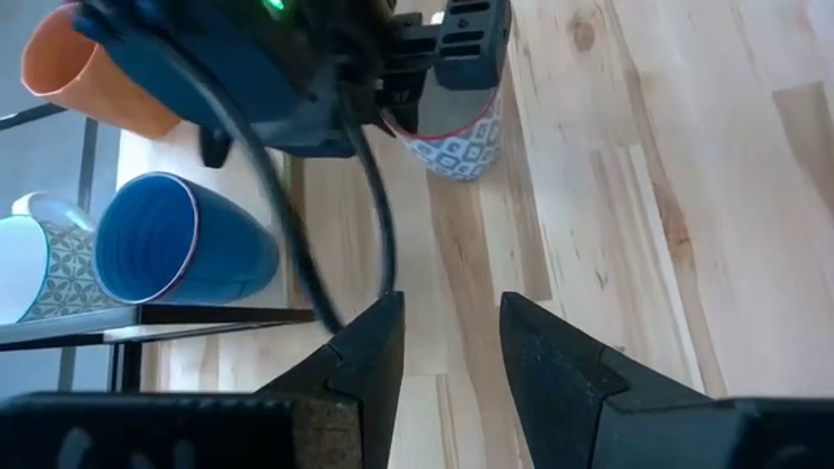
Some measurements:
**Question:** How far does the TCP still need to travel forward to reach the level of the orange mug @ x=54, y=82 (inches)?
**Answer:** I'd say 11.3in.

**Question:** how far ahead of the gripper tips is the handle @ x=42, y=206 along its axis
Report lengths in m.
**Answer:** 0.211m from the fingertips.

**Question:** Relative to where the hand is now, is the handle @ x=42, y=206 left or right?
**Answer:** Left, as far as I can tell.

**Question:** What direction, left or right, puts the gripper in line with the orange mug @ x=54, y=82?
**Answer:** From what I can see, left.

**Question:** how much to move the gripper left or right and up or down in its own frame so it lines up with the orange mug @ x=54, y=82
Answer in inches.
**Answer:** It's 12.9in to the left and 2.3in up.

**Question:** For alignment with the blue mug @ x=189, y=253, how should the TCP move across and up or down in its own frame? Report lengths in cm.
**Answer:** It's 14.8cm to the left and 3.8cm down.

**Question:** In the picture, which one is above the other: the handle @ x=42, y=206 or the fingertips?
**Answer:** The handle @ x=42, y=206 appears above the fingertips in the picture.

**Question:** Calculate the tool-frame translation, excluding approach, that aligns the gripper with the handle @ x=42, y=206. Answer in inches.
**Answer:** It's 11.8in to the left and 1.2in down.

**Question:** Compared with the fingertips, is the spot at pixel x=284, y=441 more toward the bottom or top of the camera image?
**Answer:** The spot at pixel x=284, y=441 is closer to the bottom edge than the fingertips.

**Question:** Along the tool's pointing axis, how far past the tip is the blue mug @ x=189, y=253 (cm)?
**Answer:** 13.4cm from the fingertips.

